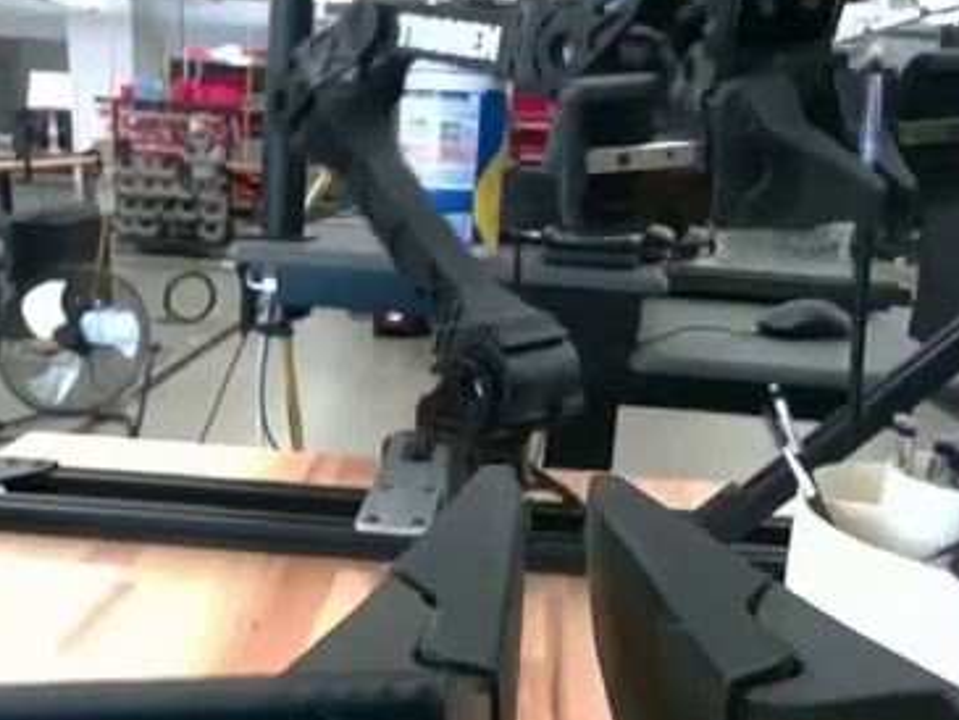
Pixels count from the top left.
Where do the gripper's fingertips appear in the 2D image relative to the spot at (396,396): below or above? Below
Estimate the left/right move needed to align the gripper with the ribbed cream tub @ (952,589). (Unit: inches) 7.9 inches to the right
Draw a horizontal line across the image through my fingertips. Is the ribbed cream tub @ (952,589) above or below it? Below
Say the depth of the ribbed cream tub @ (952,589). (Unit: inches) 15.1 inches
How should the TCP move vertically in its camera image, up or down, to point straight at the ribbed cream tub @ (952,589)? Down
